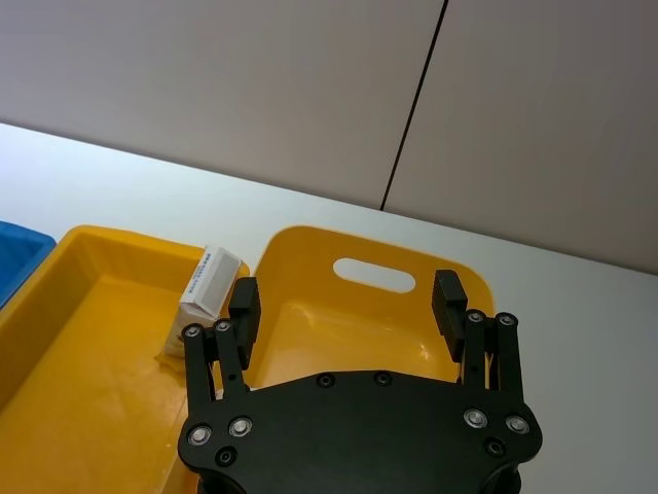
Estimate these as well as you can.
(1) the spot at [531, 438] further from lens than the spot at [138, 145]
1. Yes 2. No
Solution: 2.
(2) Which of the spot at [271, 228] or the spot at [511, 99] is the shorter distance from the camera?
1. the spot at [511, 99] 2. the spot at [271, 228]
Solution: 1.
(3) Camera-to-spot at [333, 113] range?
1. 0.265 meters 2. 0.467 meters 3. 0.822 meters 4. 0.150 meters
Solution: 2.
(4) Work out how far the spot at [260, 348] is from the camera's viewpoint.
1. 0.391 meters 2. 0.765 meters 3. 1.498 meters 4. 0.200 meters
Solution: 1.
